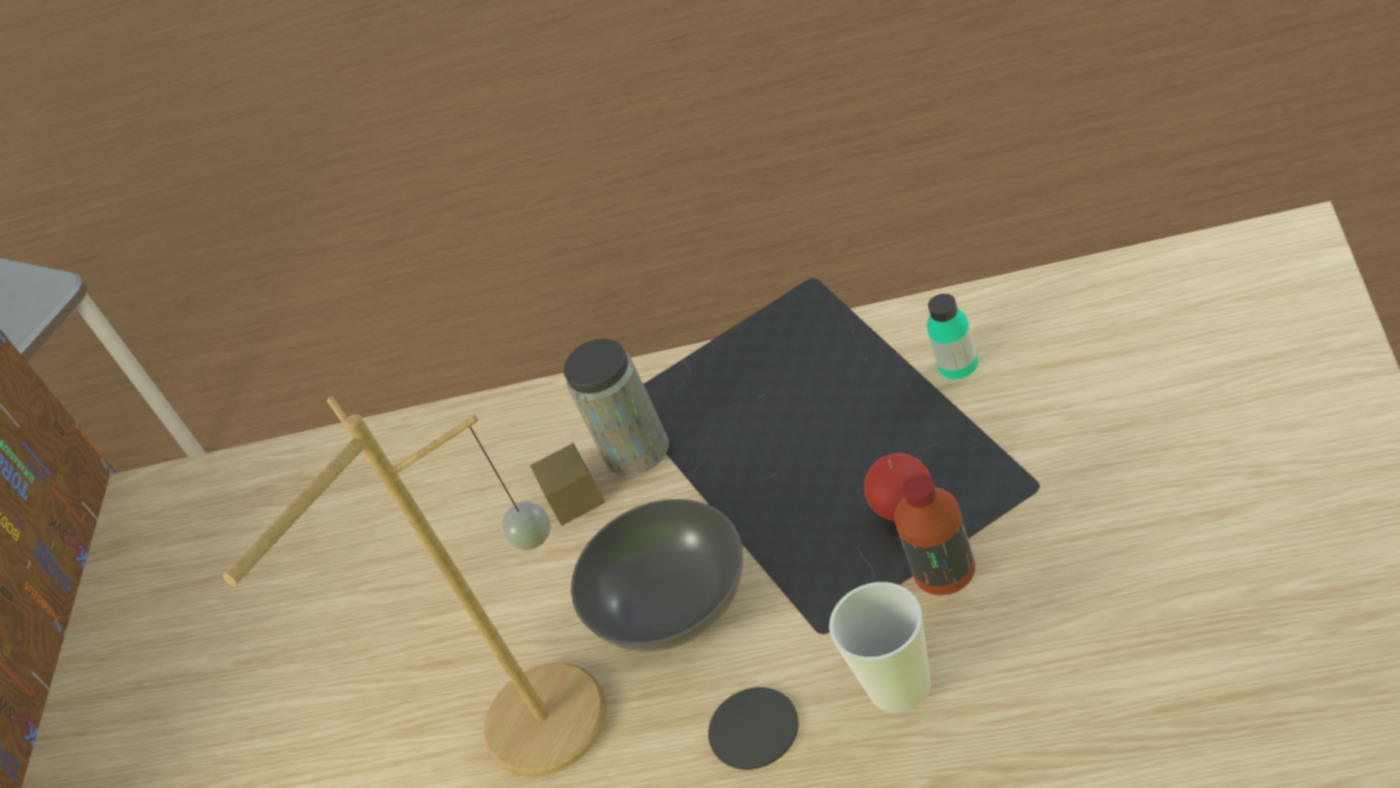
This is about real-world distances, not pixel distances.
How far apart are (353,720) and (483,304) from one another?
152.1cm

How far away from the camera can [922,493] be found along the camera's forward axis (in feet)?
5.433

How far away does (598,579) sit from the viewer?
1834 mm

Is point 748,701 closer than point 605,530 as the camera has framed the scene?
Yes

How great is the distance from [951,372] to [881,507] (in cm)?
21.2

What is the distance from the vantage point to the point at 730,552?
1808 millimetres

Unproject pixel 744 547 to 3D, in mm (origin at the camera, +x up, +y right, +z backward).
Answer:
(-160, 46, -1848)

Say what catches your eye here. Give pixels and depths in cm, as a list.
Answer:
- bowl (658, 575): 184.9 cm
- bottle (951, 338): 187.5 cm

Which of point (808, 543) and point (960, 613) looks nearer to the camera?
point (960, 613)

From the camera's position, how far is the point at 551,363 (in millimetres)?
3113

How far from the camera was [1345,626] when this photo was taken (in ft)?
5.201

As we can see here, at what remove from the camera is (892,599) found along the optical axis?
1637 mm

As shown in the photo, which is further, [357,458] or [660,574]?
[357,458]

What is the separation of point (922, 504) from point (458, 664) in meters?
0.530

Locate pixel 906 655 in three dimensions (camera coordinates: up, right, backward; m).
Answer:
(-0.233, 0.184, -1.586)

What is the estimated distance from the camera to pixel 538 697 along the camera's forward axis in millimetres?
1737

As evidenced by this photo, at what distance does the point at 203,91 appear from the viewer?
13.412 ft

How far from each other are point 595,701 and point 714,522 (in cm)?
22.0
